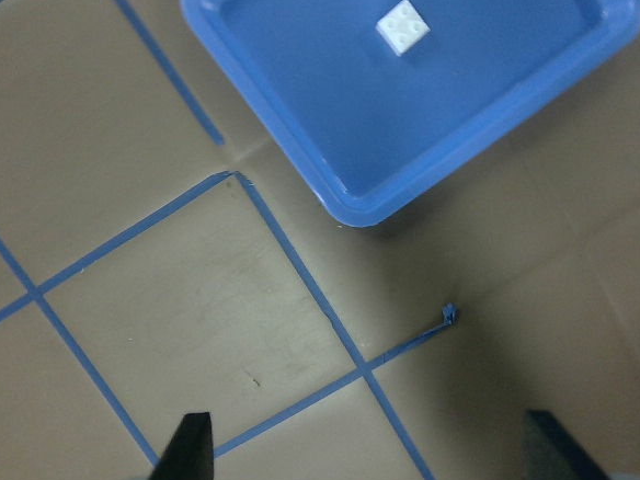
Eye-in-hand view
Input: Depth order question: does pixel (489,116) come after pixel (15,431) going away from the camera?
Output: No.
Input: Give me the direct distance from pixel (128,238) to pixel (354,163). Measure in meters.
Output: 0.231 m.
Input: how far apart pixel (15,431) and pixel (513,75)
Measure in meters.
Output: 0.614 m.
Input: Say the depth of pixel (151,414). Measure in meters.
Output: 0.533 m.
Input: Tell me the distance from the viewpoint to pixel (239,267). Measure in meters.
Output: 0.503 m.
Input: Now find how far pixel (489,116) is from pixel (239,267). Measure in meters.
Output: 0.277 m.
Input: Depth to pixel (354,163), please. Measure in meters.
Output: 0.481 m.
